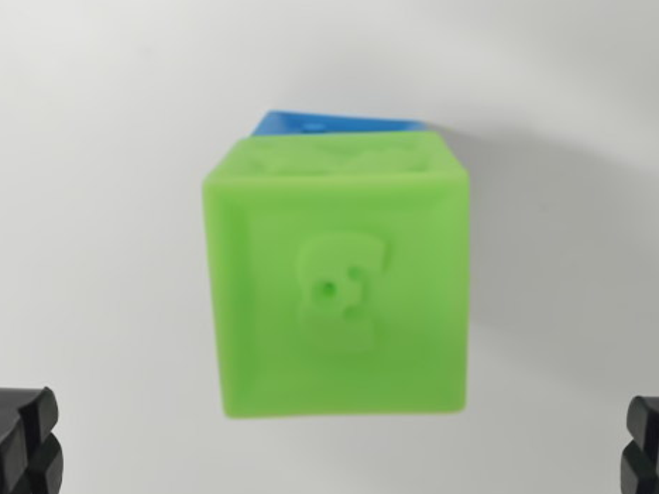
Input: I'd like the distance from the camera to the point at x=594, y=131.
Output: Looks like 24.1 centimeters.
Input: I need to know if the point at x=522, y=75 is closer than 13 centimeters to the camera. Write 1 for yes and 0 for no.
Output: 0
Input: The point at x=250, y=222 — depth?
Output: I'd estimate 14.7 centimeters.
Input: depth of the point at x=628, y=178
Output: About 24.6 centimeters from the camera.
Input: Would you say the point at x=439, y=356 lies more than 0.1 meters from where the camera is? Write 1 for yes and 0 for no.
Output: 1
